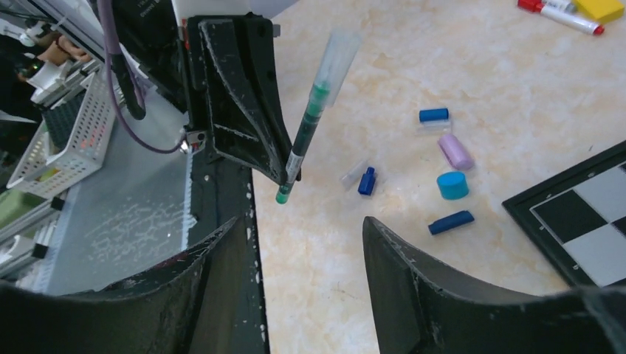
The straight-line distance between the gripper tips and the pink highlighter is 23 centimeters.
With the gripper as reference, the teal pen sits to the right.
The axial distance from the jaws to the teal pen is 7 centimeters.
